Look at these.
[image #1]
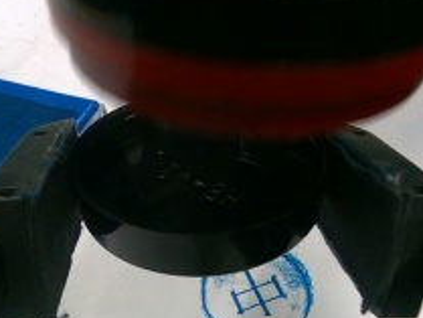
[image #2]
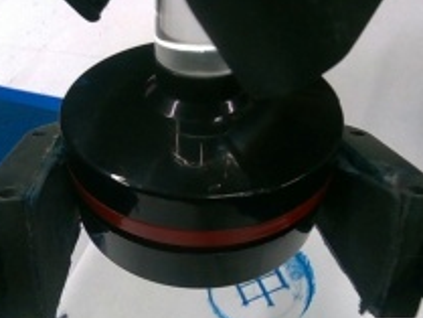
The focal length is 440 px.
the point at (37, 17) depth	31.6 cm
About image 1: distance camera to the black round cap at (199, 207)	8.8 cm
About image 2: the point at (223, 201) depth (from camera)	6.6 cm
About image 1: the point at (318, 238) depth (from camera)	17.8 cm
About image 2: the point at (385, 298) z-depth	7.0 cm
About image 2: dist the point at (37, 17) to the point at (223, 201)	30.2 cm
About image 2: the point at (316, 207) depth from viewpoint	7.9 cm
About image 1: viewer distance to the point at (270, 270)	16.8 cm
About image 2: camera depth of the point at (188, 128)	7.4 cm
